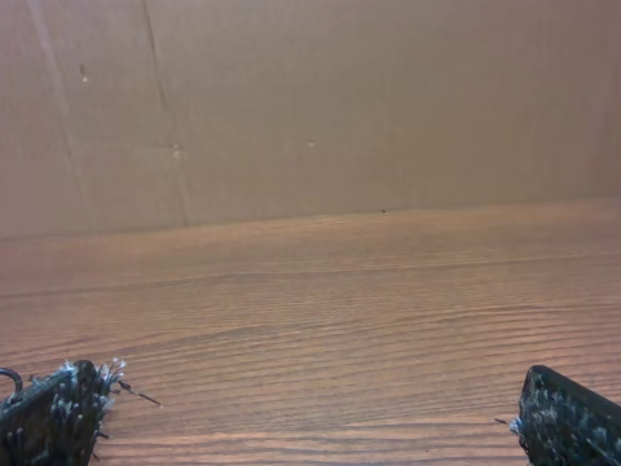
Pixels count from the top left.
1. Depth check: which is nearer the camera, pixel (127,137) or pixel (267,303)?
pixel (267,303)
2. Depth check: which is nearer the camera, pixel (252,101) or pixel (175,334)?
pixel (175,334)
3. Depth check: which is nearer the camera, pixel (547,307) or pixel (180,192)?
pixel (547,307)
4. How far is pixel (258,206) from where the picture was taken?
about 0.636 m
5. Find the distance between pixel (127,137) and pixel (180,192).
about 0.103 m
